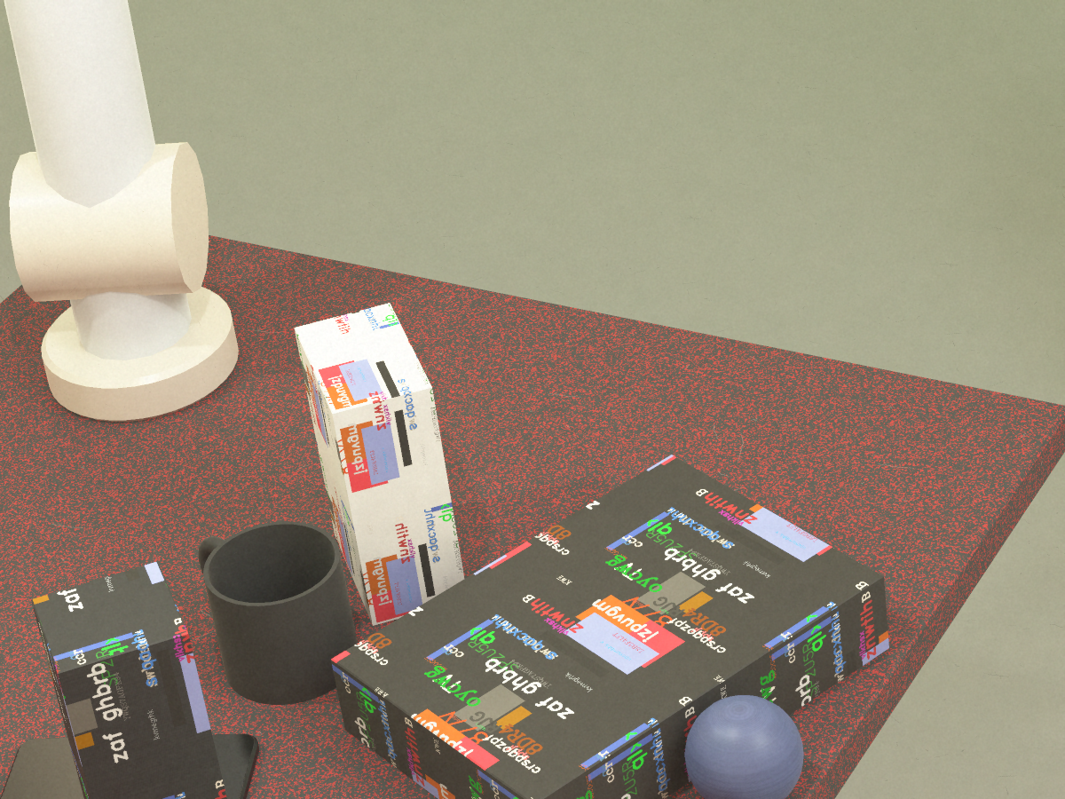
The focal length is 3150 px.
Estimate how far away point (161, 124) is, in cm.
405.5
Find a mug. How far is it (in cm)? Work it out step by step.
Location: (284, 631)
Endpoints: (261, 524), (303, 702)
Size in pixels = sqrt((303 - 261)^2 + (702 - 524)^2) = 183 px
Actual size: about 11.4 cm
Depth = focal length * actual size / size in pixels = 3150 * 11.4 / 183 = 196.2 cm
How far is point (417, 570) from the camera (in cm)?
195.3
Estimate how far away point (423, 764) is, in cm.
181.9
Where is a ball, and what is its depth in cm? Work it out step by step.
Location: (744, 750)
Endpoints: (685, 747), (802, 747)
Size in pixels = 802 - 685 = 117 px
Actual size: about 6.5 cm
Depth = focal length * actual size / size in pixels = 3150 * 6.5 / 117 = 175.0 cm
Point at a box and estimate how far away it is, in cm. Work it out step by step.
Location: (381, 460)
Endpoints: (354, 312), (412, 610)
Size in pixels = sqrt((412 - 354)^2 + (610 - 312)^2) = 304 px
Actual size: about 18.9 cm
Depth = focal length * actual size / size in pixels = 3150 * 18.9 / 304 = 195.8 cm
